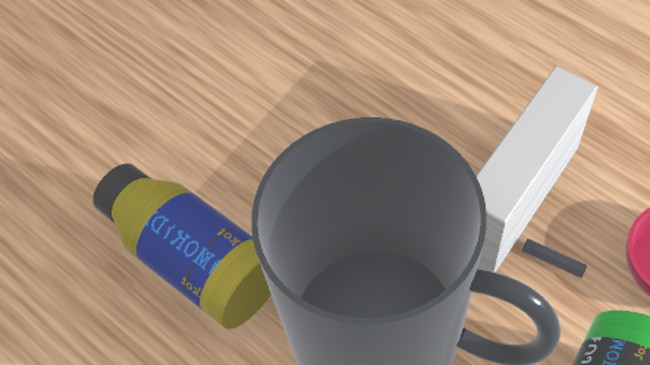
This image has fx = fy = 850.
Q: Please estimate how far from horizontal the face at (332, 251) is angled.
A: approx. 89°
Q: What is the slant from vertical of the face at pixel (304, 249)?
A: approx. 1°
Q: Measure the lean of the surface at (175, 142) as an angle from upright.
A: approx. 90°
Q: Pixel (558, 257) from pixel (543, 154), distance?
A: approx. 6.4 centimeters
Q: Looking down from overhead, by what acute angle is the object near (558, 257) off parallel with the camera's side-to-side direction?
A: approx. 30°
